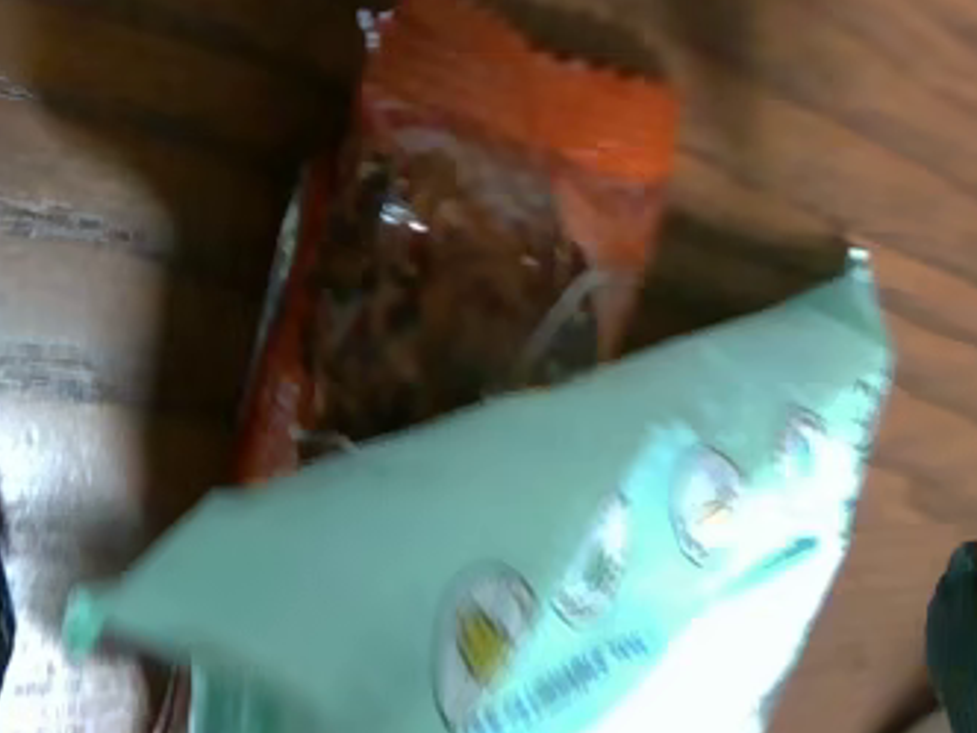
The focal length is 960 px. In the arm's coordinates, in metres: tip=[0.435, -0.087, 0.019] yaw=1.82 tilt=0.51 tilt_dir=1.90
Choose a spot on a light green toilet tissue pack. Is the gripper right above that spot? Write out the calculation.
Light green toilet tissue pack: pixel (504, 602)
Where the gripper would land: (453, 592)
Gap right in the picture ~ -0.003 m
Gap up in the picture ~ 0.010 m
Picture right, in the arm's axes = (cos(yaw), sin(yaw)) = (cos(1.82), sin(1.82)) = (-0.247, 0.969)
Picture up, in the arm's axes = (-sin(yaw), cos(yaw)) = (-0.969, -0.247)
Move = gap right * picture right + gap up * picture up = -0.003 * (-0.247, 0.969) + 0.010 * (-0.969, -0.247) = (-0.009, -0.005) m
New position = tip + move = (0.435, -0.087) + (-0.009, -0.005) = (0.426, -0.092) m
Length of the move = sqrt((-0.009)**2 + (-0.005)**2) = 0.010 m
Lined up (within 0.02 m)? 0.010 < 0.02, so yes
